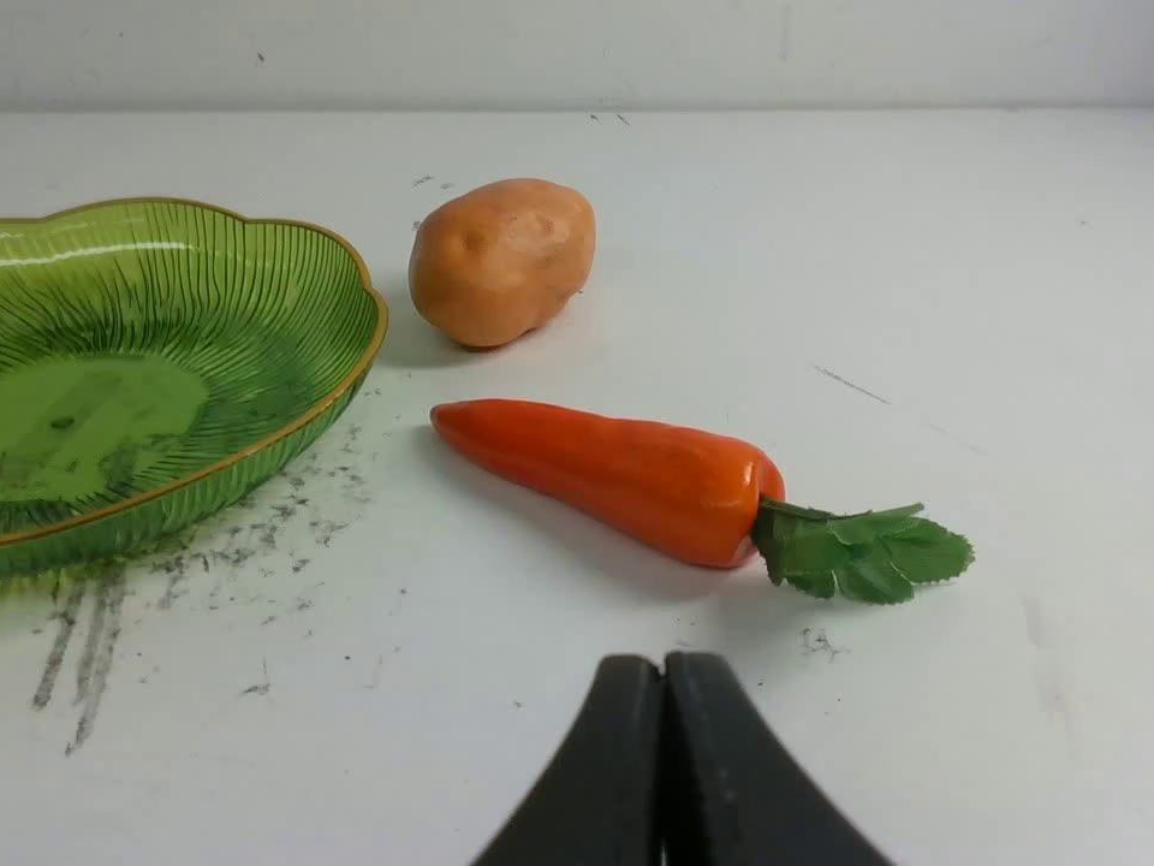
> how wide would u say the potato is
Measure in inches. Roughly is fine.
~3 inches.
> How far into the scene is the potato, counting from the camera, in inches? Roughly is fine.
~17 inches.
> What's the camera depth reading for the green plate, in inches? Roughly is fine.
~18 inches.
